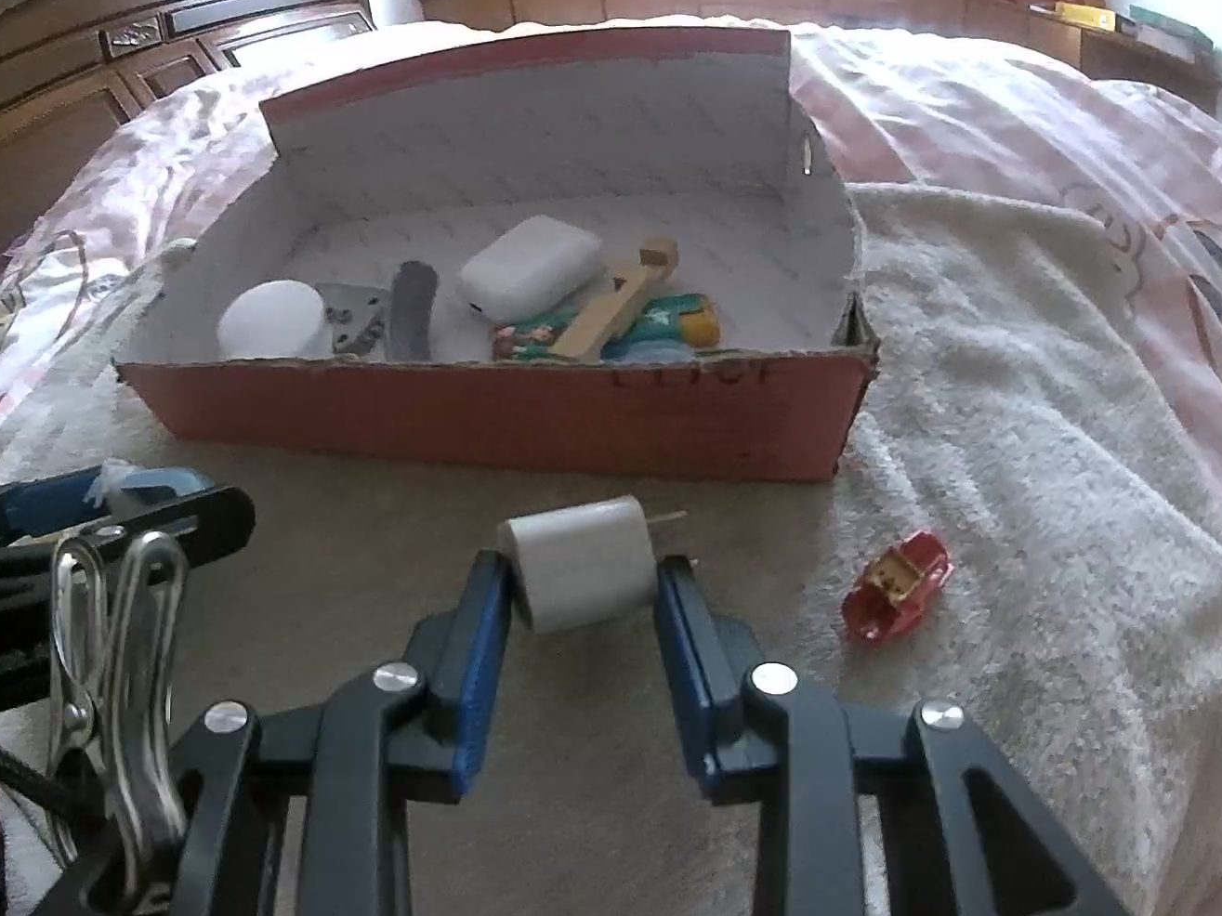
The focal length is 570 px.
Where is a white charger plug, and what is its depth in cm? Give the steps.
Position in the image: (583, 574)
Endpoints: (517, 579), (652, 550)
Apparent size = sqrt((652 - 517)**2 + (579 - 550)**2) = 138 px
Physical size ~ 2.8 cm
Distance from the camera = focal length * physical size / apparent size = 570 * 2.8 / 138 = 11.6 cm
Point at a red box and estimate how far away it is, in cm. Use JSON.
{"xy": [506, 421], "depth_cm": 15.2}
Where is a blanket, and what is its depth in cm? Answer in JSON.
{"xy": [1018, 438], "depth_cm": 14.9}
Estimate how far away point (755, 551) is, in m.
0.148
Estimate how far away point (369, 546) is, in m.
0.167
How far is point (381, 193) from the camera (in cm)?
28.7
